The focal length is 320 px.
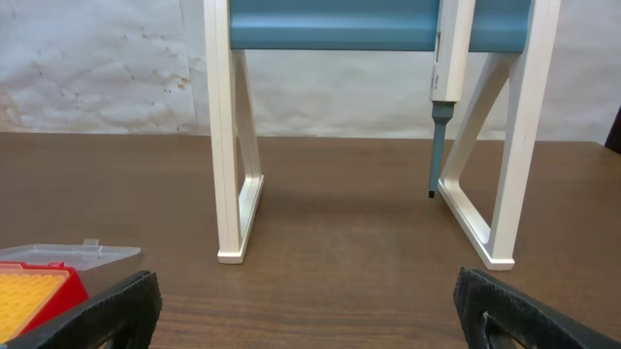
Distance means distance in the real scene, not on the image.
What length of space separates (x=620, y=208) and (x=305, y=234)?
1.426ft

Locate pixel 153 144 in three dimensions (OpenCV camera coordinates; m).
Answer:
(-0.293, -0.060, 0.599)

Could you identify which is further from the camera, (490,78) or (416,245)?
(416,245)

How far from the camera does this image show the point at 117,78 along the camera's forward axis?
1.939ft

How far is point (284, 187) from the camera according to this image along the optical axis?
47.6 cm

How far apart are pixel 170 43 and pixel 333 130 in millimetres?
336

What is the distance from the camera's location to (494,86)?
33.7 cm

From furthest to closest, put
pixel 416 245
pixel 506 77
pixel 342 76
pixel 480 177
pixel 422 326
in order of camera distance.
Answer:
pixel 342 76 → pixel 480 177 → pixel 416 245 → pixel 506 77 → pixel 422 326

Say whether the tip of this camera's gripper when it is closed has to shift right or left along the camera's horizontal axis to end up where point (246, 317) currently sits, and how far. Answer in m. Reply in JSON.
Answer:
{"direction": "left", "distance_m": 0.056}

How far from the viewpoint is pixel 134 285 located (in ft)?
0.27

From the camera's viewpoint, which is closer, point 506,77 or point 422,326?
point 422,326

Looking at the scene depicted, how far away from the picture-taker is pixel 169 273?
32.9 centimetres

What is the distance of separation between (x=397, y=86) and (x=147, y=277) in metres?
0.58

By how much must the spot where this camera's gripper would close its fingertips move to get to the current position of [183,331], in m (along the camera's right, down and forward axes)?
(-0.109, 0.104, 0.175)

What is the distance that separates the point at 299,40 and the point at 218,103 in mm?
93

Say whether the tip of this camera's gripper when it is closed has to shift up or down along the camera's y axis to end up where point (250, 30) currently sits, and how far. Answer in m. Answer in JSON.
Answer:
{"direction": "up", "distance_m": 0.160}

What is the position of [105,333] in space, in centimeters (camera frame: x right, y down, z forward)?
(-4.6, 3.6, 7.1)

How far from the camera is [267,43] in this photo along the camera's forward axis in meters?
0.28

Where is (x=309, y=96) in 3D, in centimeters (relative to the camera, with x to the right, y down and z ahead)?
(0.1, -15.2, 60.2)

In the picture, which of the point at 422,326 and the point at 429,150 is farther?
the point at 429,150

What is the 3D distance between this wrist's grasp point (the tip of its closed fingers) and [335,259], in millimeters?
260

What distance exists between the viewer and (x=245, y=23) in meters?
0.28

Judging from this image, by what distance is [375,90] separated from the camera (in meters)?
0.59

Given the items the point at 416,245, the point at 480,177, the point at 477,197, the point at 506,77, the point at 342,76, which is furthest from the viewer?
the point at 342,76

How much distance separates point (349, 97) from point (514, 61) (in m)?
0.33

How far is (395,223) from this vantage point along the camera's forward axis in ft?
1.33

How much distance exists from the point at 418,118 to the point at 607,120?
37.2 cm
